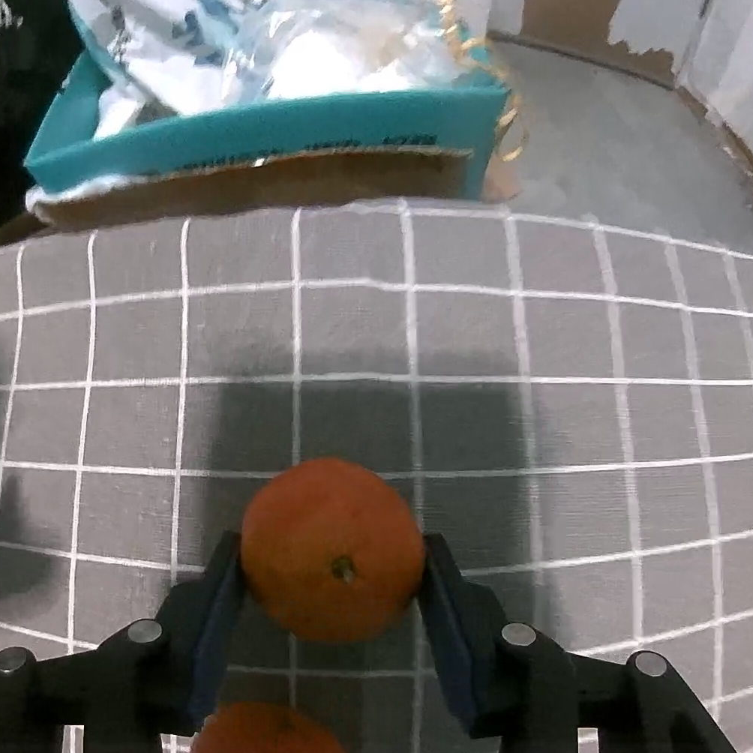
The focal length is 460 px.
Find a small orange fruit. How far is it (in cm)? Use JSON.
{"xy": [331, 542], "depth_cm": 9.1}
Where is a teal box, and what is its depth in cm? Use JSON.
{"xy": [456, 119], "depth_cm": 25.4}
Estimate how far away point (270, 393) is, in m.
0.155
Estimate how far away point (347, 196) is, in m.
0.320
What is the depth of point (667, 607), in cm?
12.6
